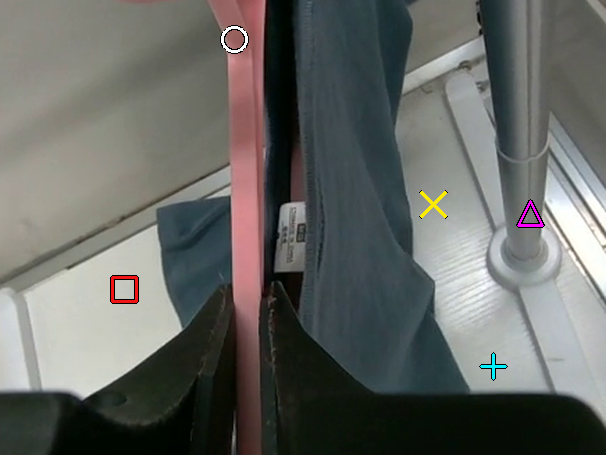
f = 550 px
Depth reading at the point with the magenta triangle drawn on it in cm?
The point with the magenta triangle drawn on it sits about 34.7 cm away.

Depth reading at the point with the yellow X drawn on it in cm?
Estimated at 53.1 cm.

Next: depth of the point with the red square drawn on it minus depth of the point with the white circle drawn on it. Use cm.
Estimated 47.9 cm.

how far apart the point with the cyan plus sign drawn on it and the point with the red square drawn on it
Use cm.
I'd say 38.6 cm.

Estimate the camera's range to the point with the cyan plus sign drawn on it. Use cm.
The depth is 47.0 cm.

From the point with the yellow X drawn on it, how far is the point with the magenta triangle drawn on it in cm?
I get 18.5 cm.

